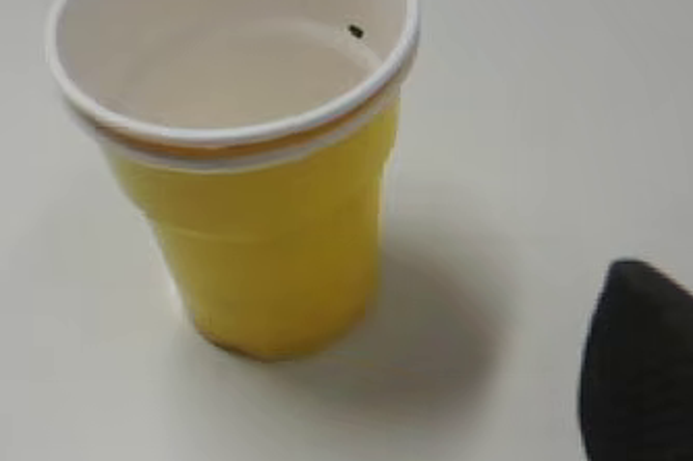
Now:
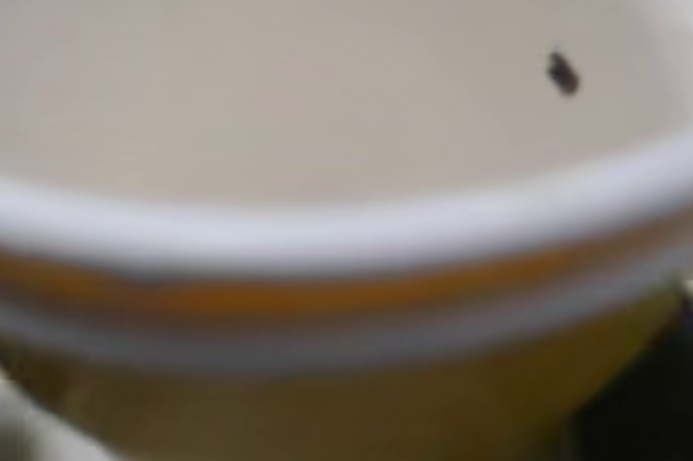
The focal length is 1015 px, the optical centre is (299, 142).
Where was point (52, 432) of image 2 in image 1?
[161, 305]
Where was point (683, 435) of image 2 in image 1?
on the gripper
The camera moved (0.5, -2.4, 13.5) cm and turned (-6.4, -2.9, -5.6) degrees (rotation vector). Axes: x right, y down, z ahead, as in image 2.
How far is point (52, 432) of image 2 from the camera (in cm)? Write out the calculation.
In image 1: (161, 305)
Lens distortion: small
Corrected for the turn = (161, 305) rotated by (6.4, 2.9, 5.6) degrees = (205, 178)
Parallax in y = 178 − 432 = -254 px
Pixels from centre = 178 − 142 = 36 px
Depth = (focal length × move down − pixels from centre × move ahead) ÷ parallax = (1015 × (-2.4) − 36 × 13.5) ÷ (-254) = (-2436 − 486) ÷ (-254) = -2922 ÷ (-254) = 11.5 cm
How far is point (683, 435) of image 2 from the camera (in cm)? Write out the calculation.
In image 1: it moves with the camera, so can't triangulate
Depth by eye ≈ 9.7 cm
